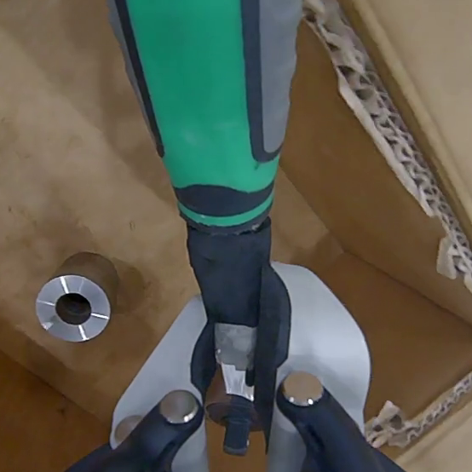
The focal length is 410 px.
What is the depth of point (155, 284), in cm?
28.1
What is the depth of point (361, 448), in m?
0.077
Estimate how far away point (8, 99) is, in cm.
22.2
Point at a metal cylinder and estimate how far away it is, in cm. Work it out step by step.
Location: (73, 304)
Opposite edges: (50, 334), (112, 264)
Apparent size = √((112 - 50)² + (334 - 264)²) = 94 px
True size ≈ 5.5 cm
Distance = focal length · true size / apparent size = 410 · 5.5 / 94 = 24.0 cm
